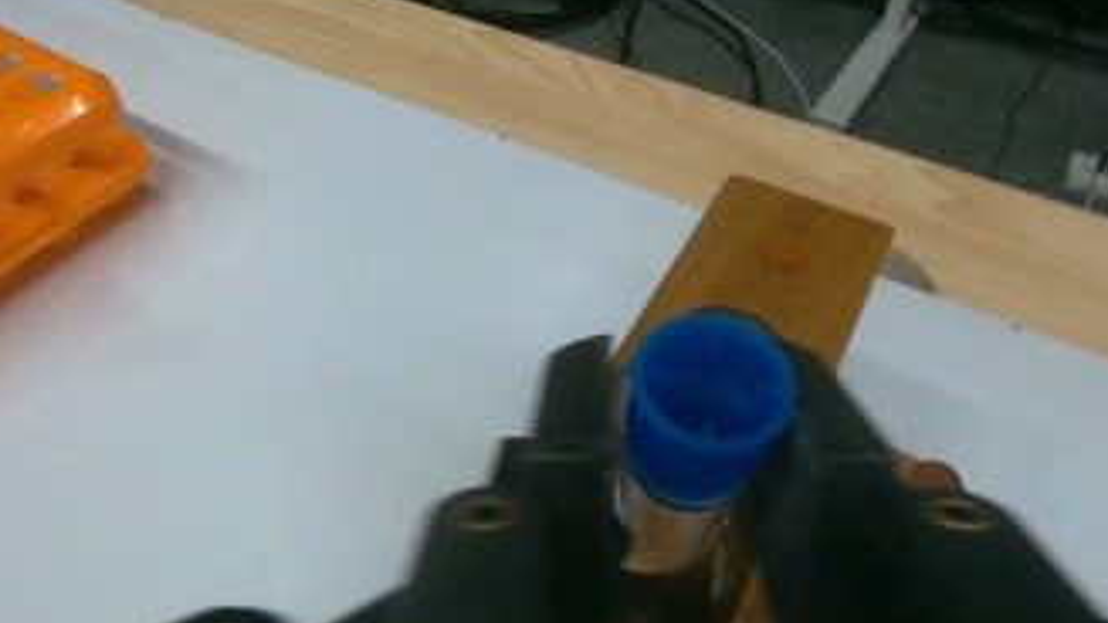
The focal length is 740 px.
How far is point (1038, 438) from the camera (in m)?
0.21
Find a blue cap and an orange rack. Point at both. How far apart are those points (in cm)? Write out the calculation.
Blue cap: at (713, 377), depth ≈ 8.3 cm
Orange rack: at (15, 157), depth ≈ 22.2 cm
Difference across the image ≈ 20.2 cm
Depth difference = 22.2 - 8.3 = 13.9 cm
Total distance = √(difference across the image² + depth difference²) = √(20.2² + 13.9²) = 24.5 cm
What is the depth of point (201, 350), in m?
0.23
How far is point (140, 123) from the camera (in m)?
0.30
